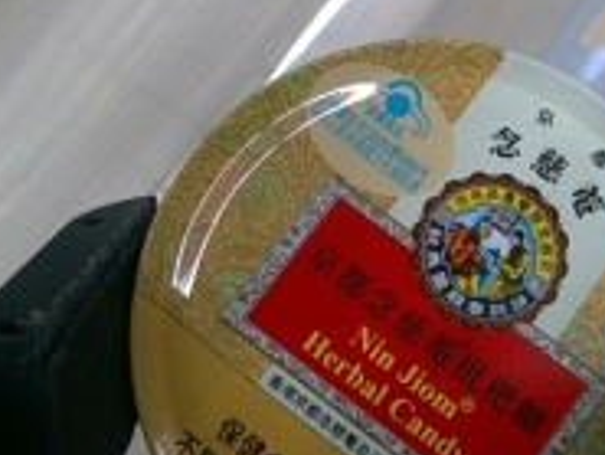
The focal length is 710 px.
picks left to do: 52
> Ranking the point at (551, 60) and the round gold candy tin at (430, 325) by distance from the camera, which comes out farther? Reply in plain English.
Checking the point at (551, 60) against the round gold candy tin at (430, 325), the farther from the camera turns out to be the point at (551, 60).
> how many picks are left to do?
there are 52 picks left to do.
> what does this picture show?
it's a close-up of a round gold nin jiom herbal candy tin with a dark gripper part beside it.
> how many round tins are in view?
just one
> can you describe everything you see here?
a round gold tin of nin jiom herbal candy fills much of the view, with a red label, chinese writing and a round emblem on it. a dark, blocky piece, probably part of the gripper, is at the left edge. the surface behind is a pale greyish colour and a bit blurry.
